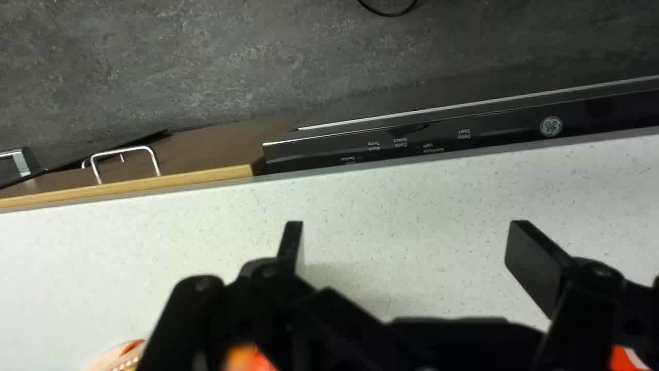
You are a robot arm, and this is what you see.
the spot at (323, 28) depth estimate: 119.3 cm
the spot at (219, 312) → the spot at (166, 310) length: 1.3 cm
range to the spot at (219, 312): 10.3 cm
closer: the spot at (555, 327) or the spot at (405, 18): the spot at (555, 327)
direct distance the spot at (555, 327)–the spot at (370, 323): 4.1 cm
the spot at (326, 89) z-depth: 126.0 cm
